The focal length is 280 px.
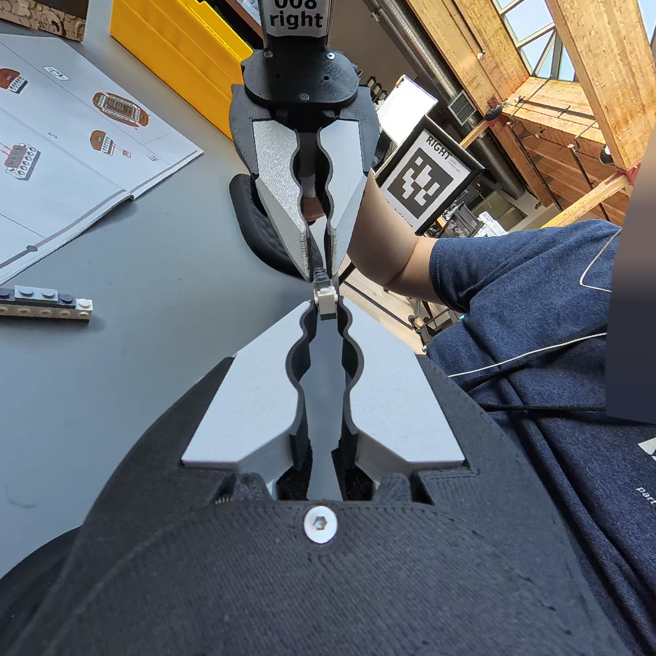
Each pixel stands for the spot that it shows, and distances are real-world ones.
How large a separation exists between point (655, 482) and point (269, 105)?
1.111 feet

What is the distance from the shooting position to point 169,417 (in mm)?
75

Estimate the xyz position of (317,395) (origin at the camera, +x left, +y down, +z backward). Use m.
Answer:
(0.010, 0.065, -0.275)

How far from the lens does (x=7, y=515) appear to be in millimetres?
116

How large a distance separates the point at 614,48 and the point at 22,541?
5.704 metres

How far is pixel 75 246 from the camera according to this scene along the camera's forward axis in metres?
0.200

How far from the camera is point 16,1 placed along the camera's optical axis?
283 millimetres

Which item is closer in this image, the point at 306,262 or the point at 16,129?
the point at 306,262

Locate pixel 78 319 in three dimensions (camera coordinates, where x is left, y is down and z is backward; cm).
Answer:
(15.3, -0.6, -17.5)

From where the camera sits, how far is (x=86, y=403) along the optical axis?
0.154m

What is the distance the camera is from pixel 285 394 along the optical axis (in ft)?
0.267

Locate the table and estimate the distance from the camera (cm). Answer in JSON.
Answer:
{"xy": [144, 354], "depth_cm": 18.9}

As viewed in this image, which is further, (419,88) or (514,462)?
(419,88)

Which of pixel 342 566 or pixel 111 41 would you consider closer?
pixel 342 566

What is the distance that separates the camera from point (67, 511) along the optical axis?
0.128 m

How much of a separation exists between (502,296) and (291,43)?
0.987ft

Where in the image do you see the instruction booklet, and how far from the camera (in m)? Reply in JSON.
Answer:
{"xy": [64, 147], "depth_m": 0.241}

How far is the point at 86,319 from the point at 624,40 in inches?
224.19

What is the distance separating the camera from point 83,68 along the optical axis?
12.86 inches
